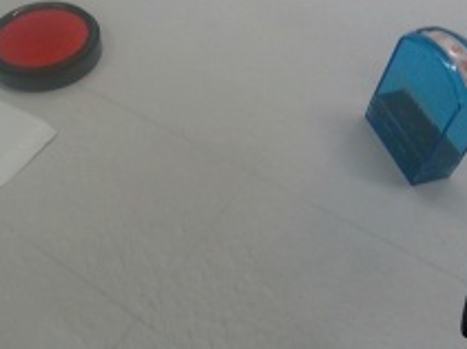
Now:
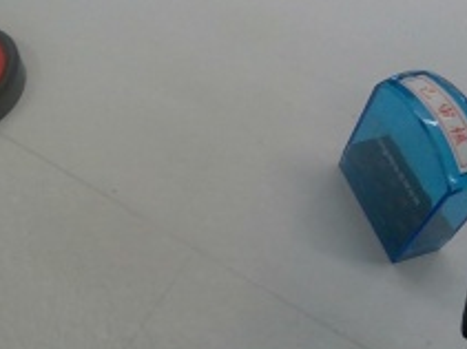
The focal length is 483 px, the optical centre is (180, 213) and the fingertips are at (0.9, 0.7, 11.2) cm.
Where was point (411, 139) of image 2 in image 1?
[427, 81]
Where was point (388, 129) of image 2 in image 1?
[407, 77]
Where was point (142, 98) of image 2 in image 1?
[200, 63]
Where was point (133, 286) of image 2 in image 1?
[202, 198]
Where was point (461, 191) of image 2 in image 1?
out of view
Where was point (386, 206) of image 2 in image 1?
[405, 140]
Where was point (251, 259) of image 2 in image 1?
[297, 181]
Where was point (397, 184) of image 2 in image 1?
[414, 125]
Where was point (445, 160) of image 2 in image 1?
[457, 85]
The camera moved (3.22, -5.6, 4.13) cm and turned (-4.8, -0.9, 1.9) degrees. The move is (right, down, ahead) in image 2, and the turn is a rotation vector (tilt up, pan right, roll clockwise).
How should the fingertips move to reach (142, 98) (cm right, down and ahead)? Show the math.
Same point in image 1: (200, 63)
Lens distortion: small
With the camera's turn undone = (200, 63) rotated by (4.8, 0.9, -1.9) degrees = (203, 16)
Parallax in y = 16 - 98 = -82 px
Pixels from centre = 16 - 213 = -197 px
Depth = (focal length * move down - pixels from centre * move ahead) / parallax = (483 * (-5.6) - (-197) * 4.13) / (-82) = (-2704.8 - (-813.61)) / (-82) = -1891.19 / (-82) = 23.1 cm
Right of the camera = (x - centre x) * depth / focal length = (142 - 180) * 23.1 / 483 = -1.8 cm
Down from the camera = (y - centre y) * depth / focal length = (98 - 213) * 23.1 / 483 = -5.5 cm
Offset = (right, down, depth) - fingertips = (-1.8, -5.5, 23.1) - (0.9, 0.7, 11.2) = (-2.7, -6.2, 11.9) cm
Is that point where the fingertips would close? no
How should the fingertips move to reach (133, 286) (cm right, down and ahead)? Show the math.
Same point in image 1: (202, 198)
Lens distortion: small
With the camera's turn undone = (202, 198) rotated by (4.8, 0.9, -1.9) degrees = (209, 156)
Parallax in y = 156 - 286 = -130 px
Pixels from centre = 156 - 213 = -57 px
Depth = (focal length * move down - pixels from centre * move ahead) / parallax = (483 * (-5.6) - (-57) * 4.13) / (-130) = (-2704.8 - (-235.41)) / (-130) = -2469.39 / (-130) = 19.0 cm
Right of the camera = (x - centre x) * depth / focal length = (133 - 180) * 19.0 / 483 = -1.8 cm
Down from the camera = (y - centre y) * depth / focal length = (286 - 213) * 19.0 / 483 = 2.9 cm
Offset = (right, down, depth) - fingertips = (-1.8, 2.9, 19.0) - (0.9, 0.7, 11.2) = (-2.7, 2.2, 7.8) cm
Is that point where the fingertips would close? no
